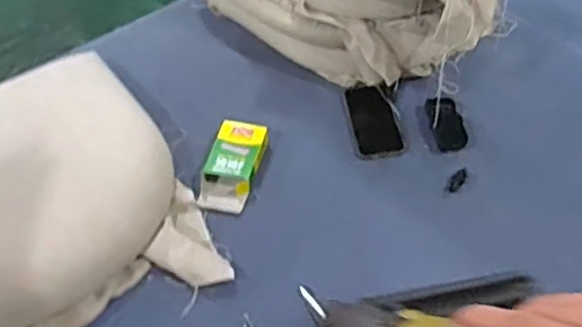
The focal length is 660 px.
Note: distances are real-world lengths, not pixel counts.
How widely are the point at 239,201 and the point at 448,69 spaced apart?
45.9 cm

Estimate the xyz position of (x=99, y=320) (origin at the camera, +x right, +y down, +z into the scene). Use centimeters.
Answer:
(-25.3, 20.6, 92.3)

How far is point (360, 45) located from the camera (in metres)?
1.095

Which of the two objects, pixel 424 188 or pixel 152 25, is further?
pixel 152 25

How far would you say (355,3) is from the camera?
3.520ft

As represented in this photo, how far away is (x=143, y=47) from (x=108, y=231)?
47.1 cm

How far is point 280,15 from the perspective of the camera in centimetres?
116.6

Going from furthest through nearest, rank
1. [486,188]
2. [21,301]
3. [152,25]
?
[152,25] > [486,188] > [21,301]

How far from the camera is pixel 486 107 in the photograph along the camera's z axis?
1121 mm

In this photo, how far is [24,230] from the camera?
3.049 feet

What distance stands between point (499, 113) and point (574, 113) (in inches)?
4.94

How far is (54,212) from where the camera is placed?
3.096ft

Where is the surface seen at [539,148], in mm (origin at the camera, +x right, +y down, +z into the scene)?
(399, -25, 1044)

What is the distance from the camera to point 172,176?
1.024 metres

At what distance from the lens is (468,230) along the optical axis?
99.5cm

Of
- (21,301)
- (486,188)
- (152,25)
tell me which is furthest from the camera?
(152,25)

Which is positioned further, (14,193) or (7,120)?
(7,120)

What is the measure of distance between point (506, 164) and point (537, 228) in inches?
4.60

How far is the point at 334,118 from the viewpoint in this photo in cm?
113.7

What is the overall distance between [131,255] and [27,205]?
0.157 m

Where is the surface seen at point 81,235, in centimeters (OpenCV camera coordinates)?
(-28.6, 9.5, 93.8)

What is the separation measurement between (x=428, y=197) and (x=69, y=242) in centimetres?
52.7

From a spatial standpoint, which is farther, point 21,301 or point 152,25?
point 152,25
